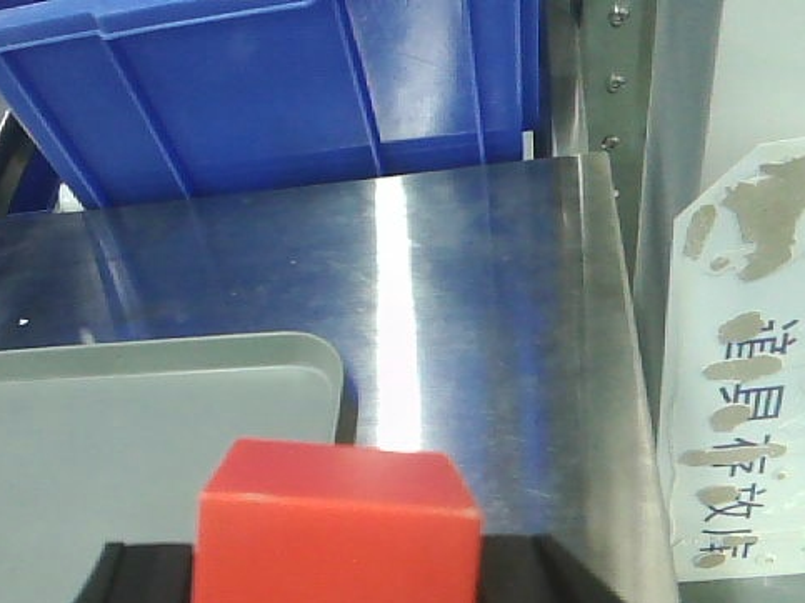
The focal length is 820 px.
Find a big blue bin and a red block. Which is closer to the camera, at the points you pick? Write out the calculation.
Big blue bin: at (150, 99), depth ≈ 50.6 cm
Red block: at (335, 565), depth ≈ 9.8 cm
Depths: 9.8 < 50.6
Closer: red block
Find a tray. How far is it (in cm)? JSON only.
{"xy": [2, 465], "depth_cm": 41.7}
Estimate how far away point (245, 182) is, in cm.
55.8
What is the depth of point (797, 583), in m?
1.103
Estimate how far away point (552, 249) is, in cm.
43.2
